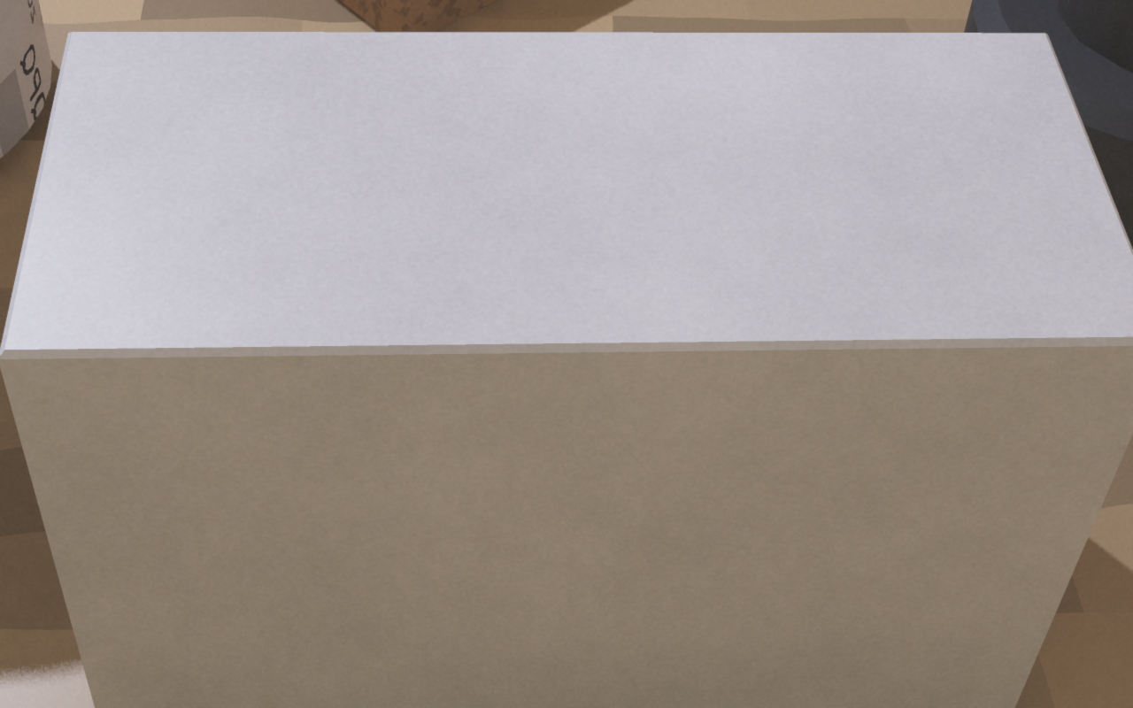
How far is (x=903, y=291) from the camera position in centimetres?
22.5

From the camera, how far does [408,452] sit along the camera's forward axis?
0.228 metres

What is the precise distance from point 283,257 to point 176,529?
0.041 m

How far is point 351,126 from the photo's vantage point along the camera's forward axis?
24.2cm

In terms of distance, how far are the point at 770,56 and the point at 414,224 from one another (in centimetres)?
6.2

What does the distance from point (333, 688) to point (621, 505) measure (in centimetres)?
6.0

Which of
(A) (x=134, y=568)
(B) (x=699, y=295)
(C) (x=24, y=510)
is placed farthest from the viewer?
(C) (x=24, y=510)

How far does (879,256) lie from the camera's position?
0.229 metres

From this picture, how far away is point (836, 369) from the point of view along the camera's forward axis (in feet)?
0.727

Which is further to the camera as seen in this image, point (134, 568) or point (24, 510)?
point (24, 510)

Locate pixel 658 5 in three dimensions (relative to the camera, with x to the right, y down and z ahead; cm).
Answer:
(2.1, -8.1, 41.2)

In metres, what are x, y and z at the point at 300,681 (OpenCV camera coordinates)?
(-0.040, 0.049, 0.266)

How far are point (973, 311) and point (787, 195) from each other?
0.098 ft

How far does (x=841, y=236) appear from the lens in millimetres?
231

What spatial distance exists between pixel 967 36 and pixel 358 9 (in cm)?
17.8

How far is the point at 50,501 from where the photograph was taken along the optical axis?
0.231 metres

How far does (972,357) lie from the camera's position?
0.726 ft

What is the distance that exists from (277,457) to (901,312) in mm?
81

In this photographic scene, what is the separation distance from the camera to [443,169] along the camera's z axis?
0.237 m

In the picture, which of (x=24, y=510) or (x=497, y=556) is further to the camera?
(x=24, y=510)

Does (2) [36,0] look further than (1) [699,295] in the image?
Yes

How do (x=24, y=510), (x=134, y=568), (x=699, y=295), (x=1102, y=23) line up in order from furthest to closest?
(x=1102, y=23), (x=24, y=510), (x=134, y=568), (x=699, y=295)

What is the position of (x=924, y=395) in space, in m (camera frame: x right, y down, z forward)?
(0.045, 0.005, 0.226)
